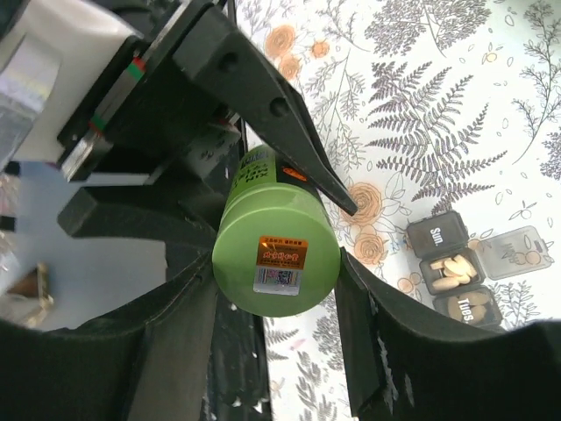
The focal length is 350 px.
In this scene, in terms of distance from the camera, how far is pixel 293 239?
0.413 ft

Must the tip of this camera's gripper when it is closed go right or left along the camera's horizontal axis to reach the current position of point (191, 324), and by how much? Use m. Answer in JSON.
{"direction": "left", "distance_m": 0.025}

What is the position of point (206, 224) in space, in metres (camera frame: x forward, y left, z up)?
(0.169, 0.037, -0.005)

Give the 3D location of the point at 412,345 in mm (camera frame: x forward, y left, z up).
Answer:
(62, -24, -24)

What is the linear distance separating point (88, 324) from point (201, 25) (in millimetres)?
92

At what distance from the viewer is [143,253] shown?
0.440 meters

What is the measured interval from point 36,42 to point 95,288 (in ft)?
1.496

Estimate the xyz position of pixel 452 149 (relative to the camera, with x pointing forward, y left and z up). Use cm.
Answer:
(28.2, -14.1, 5.3)

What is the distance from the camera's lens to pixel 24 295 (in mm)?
549

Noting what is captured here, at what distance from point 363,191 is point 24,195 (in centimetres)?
62.7

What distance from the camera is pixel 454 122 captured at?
284mm

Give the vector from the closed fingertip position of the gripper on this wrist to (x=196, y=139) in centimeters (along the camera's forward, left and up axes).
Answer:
(2.1, 4.0, 5.6)

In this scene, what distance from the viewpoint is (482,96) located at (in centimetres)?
27.7

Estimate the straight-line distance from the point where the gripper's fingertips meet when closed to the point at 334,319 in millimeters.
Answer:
180

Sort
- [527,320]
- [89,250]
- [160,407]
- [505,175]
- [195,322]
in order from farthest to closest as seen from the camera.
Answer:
[89,250] → [505,175] → [527,320] → [195,322] → [160,407]

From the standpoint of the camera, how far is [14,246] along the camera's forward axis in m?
0.609

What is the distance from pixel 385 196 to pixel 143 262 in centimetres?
30.9

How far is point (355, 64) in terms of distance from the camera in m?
0.338

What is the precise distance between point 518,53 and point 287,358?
0.323 metres

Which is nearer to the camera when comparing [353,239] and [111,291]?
[353,239]

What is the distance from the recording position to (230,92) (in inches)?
4.89

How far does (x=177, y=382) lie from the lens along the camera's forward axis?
0.087 metres

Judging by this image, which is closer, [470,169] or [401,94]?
[470,169]

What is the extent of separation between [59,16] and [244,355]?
1.058ft

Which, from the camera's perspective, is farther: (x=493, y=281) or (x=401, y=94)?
(x=401, y=94)

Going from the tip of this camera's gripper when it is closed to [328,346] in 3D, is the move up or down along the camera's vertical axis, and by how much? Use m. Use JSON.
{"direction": "down", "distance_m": 0.098}

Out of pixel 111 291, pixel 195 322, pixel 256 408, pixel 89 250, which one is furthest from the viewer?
pixel 89 250
